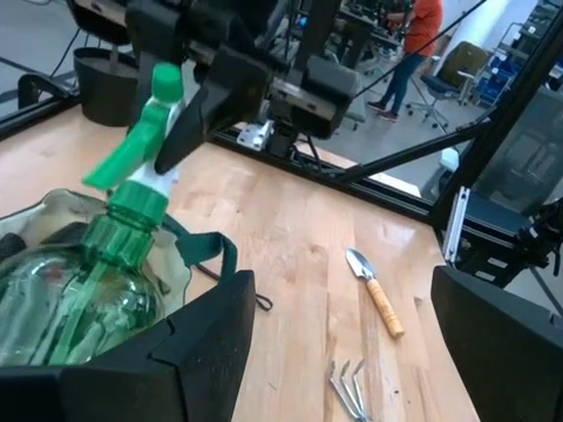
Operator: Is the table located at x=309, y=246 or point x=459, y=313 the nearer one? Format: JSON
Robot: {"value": "point x=459, y=313"}
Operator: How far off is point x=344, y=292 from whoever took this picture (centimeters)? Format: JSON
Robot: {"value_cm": 52.8}
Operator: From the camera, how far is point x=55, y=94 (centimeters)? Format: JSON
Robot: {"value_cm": 66.7}
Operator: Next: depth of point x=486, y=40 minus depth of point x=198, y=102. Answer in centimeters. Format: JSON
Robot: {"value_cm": 458.3}
